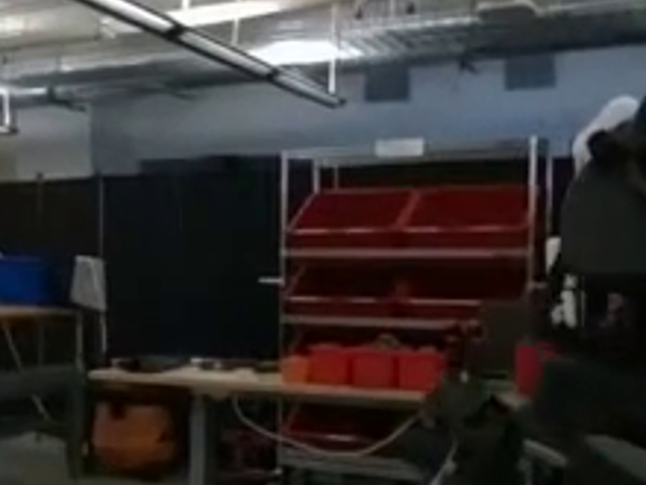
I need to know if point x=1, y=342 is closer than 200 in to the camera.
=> yes
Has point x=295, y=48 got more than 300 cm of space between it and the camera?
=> yes
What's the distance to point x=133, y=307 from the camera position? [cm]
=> 401.3 cm
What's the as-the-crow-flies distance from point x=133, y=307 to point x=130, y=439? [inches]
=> 25.3 in
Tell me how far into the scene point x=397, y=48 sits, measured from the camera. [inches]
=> 208.1 in
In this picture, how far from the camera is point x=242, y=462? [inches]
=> 148.9 in
